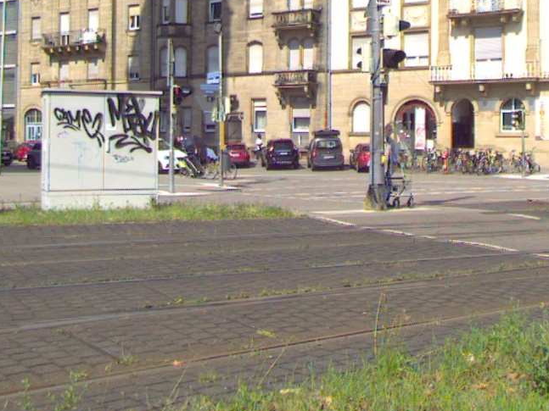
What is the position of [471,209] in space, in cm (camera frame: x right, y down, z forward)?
(357, 6, 1535)

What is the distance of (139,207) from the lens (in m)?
14.6

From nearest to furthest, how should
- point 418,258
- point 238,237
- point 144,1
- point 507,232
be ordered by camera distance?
point 418,258
point 238,237
point 507,232
point 144,1

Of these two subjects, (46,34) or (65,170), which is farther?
(46,34)

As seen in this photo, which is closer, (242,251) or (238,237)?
(242,251)

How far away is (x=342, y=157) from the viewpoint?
1905 inches

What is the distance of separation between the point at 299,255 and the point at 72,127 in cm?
644

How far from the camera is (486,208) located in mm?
15602

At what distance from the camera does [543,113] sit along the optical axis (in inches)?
1735

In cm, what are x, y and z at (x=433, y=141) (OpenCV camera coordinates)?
(820, -319, 4340)

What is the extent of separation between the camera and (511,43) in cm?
4477

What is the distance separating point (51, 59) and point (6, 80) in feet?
22.8

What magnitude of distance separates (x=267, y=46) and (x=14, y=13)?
86.4 feet

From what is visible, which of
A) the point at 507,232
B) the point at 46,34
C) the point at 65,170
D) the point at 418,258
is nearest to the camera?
the point at 418,258

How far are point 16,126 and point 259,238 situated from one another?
62.0m

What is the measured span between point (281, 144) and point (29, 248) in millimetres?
36616

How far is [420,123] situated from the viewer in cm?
5302

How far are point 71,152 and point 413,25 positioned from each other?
36.8m

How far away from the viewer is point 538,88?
145ft

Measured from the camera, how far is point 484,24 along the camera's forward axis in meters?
45.7

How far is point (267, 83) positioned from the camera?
5405cm

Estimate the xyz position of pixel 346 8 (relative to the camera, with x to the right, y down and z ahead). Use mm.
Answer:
(4414, -11598, 50402)
